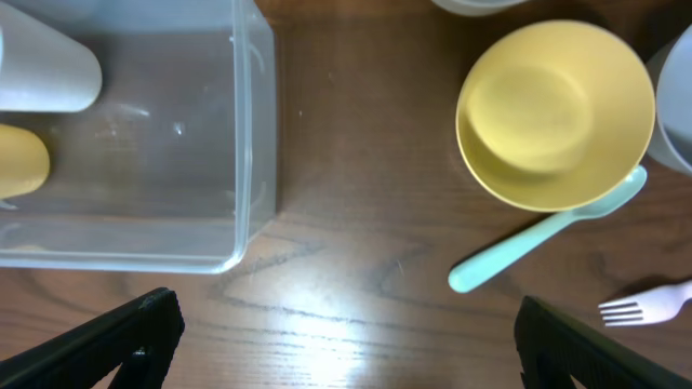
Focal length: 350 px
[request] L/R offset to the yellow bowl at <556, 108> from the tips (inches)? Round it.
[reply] 6 in right
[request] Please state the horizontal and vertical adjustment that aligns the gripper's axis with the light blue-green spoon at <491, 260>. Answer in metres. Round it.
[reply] 0.12 m right, 0.09 m down
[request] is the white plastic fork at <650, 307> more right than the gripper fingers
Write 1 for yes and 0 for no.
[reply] 1
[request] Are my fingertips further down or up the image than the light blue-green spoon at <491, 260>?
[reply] down
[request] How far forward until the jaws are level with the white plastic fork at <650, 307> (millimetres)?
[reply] 131 mm
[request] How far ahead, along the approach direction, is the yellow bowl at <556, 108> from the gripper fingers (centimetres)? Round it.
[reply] 19 cm
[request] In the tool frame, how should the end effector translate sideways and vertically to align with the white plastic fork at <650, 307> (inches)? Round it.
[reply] 9 in right, 5 in down
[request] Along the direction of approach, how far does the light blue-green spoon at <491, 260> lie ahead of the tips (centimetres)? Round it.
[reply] 16 cm
